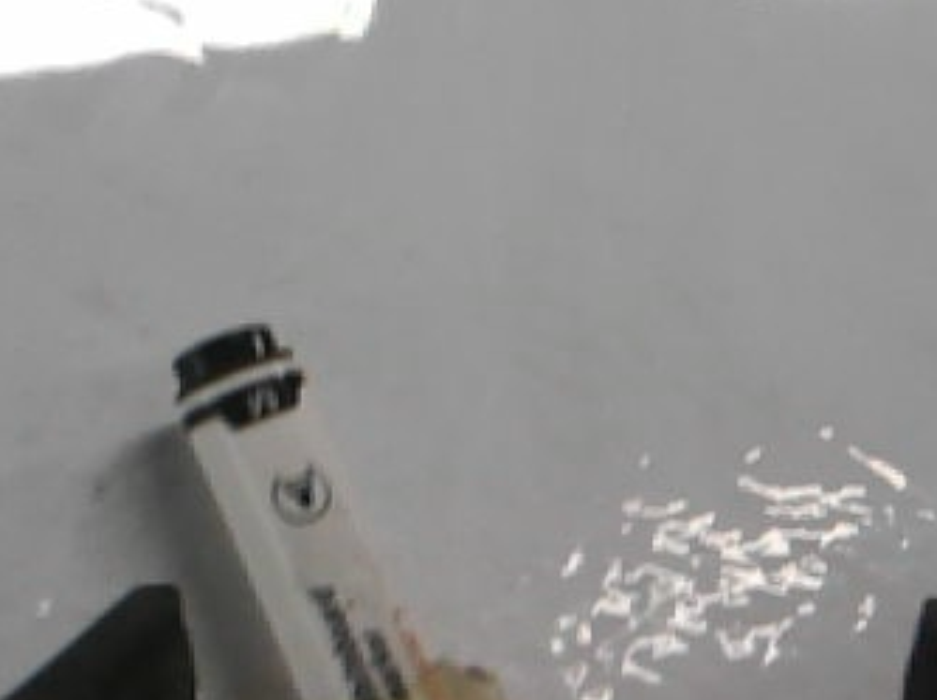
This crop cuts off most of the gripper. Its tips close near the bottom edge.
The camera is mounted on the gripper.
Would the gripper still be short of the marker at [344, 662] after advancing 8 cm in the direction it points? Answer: No.
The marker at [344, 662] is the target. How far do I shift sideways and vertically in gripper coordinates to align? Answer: 2.4 cm left and 2.5 cm down.
